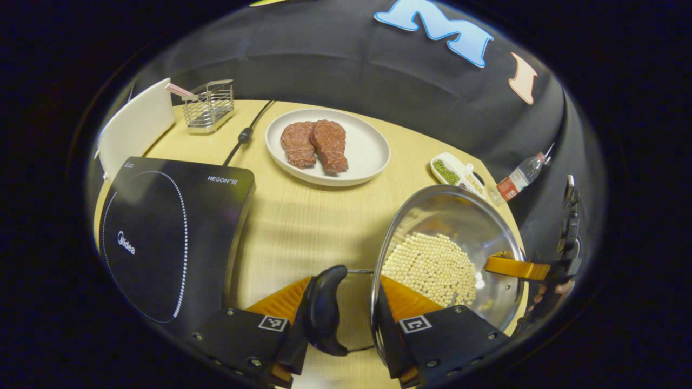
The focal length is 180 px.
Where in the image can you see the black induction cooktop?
(167, 232)

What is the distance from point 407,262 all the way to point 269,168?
0.797ft

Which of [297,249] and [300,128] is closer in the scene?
[297,249]

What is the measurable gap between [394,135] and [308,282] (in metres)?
0.424

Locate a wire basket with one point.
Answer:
(210, 105)

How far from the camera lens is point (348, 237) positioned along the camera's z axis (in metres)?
0.212

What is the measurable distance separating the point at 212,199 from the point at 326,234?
13.8cm

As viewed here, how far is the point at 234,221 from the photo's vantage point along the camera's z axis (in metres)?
0.129

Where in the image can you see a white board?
(135,127)

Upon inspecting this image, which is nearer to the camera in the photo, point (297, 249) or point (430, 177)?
point (297, 249)

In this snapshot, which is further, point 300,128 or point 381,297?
point 300,128

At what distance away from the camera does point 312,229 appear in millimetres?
204

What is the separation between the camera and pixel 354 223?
227 millimetres

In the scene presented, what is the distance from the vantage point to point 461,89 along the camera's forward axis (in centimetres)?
34.6

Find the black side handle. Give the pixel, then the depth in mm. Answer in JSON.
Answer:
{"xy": [324, 310], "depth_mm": 89}

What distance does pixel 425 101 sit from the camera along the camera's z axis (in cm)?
40.8

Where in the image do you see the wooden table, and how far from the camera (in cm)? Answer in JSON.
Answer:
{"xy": [303, 216], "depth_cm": 21.1}

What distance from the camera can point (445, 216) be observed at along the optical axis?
22.3cm

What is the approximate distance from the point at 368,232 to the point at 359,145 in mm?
196

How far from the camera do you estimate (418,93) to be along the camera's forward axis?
387 mm

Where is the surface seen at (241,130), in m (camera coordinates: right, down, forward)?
(-0.208, -0.154, 0.275)

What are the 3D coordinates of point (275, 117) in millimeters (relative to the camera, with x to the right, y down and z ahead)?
(-159, -208, 328)

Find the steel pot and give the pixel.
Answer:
[486,292]
